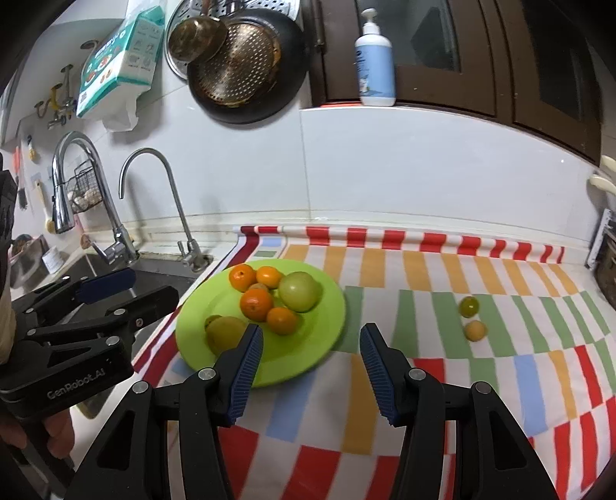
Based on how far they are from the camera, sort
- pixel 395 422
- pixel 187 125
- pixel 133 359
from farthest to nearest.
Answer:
pixel 187 125 > pixel 133 359 > pixel 395 422

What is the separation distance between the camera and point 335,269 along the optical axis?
377mm

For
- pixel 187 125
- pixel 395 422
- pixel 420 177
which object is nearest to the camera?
pixel 395 422

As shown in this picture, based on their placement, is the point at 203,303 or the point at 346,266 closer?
the point at 203,303

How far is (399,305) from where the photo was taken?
0.30 m

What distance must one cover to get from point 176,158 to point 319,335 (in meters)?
0.47

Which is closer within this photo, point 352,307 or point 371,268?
point 352,307

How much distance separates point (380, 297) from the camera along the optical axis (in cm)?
31.4

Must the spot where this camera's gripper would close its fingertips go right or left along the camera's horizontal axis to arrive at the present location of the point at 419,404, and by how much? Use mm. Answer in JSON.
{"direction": "right", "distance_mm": 33}

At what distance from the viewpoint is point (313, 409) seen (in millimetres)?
194

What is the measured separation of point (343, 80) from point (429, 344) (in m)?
0.44

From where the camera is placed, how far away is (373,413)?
0.18m

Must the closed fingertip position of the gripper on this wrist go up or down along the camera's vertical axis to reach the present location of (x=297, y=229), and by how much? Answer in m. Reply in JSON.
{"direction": "up", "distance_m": 0.100}

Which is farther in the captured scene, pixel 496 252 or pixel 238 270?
pixel 496 252

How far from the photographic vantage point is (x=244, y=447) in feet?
0.53

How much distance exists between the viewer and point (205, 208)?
48.2 centimetres

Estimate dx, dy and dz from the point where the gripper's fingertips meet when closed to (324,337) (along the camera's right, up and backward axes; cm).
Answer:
(1.3, -4.3, -11.9)

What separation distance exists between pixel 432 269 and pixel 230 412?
0.37 metres

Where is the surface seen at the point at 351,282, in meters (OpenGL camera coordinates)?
(0.060, -0.026, -0.346)

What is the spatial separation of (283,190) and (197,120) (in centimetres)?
23.2

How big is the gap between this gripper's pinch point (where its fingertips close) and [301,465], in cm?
13.5

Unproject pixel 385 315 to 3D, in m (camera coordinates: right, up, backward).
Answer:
(0.094, -0.064, -0.286)

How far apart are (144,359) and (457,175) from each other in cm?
55.4

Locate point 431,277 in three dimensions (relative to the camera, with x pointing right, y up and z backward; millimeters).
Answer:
(187, -20, -334)

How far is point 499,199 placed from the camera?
319 millimetres

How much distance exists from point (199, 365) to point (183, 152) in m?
0.42

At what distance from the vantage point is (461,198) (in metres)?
0.34
